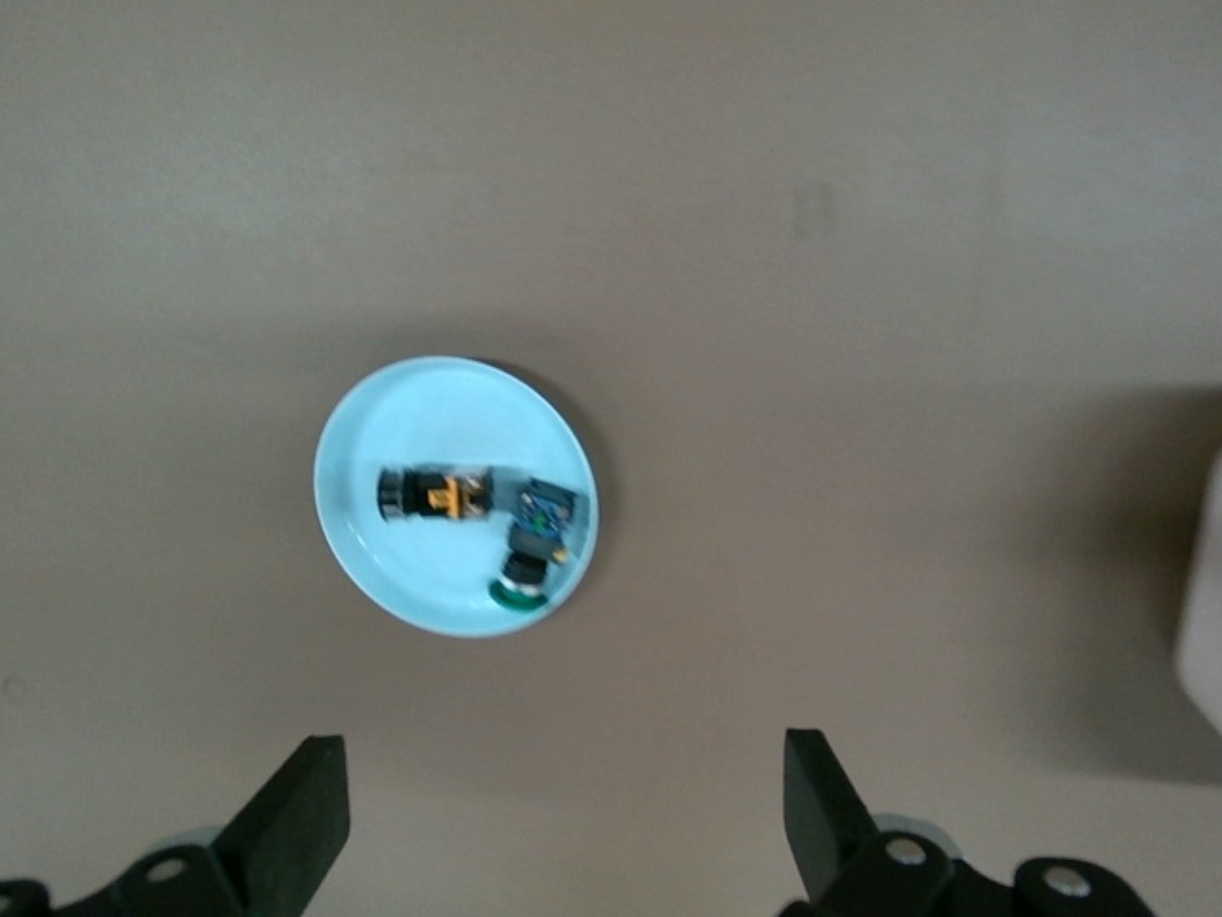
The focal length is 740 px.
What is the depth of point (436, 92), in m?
0.42
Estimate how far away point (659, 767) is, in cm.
52.2
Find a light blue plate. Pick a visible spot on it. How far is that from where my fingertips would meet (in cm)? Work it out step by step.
Where the fingertips would meet: pixel (570, 746), depth ≈ 16.4 cm
Light blue plate: pixel (430, 409), depth ≈ 46.6 cm
Forward = object depth - fingertip depth = 46.6 - 16.4 = 30.2 cm
Right of the fingertips ≈ -10.7 cm
Down from the fingertips ≈ -9.8 cm
Straight-line distance = √(forward² + right² + down²) = √(30.2² + (-10.7)² + (-9.8)²) = 33.5 cm
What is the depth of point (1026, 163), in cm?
38.6
